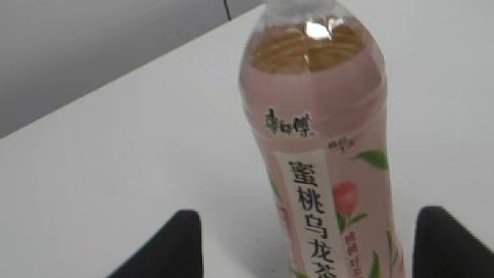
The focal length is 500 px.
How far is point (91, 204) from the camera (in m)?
0.397
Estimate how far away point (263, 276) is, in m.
0.312
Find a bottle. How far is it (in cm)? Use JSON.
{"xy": [312, 82], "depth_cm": 18.6}
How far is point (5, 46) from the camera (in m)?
0.565
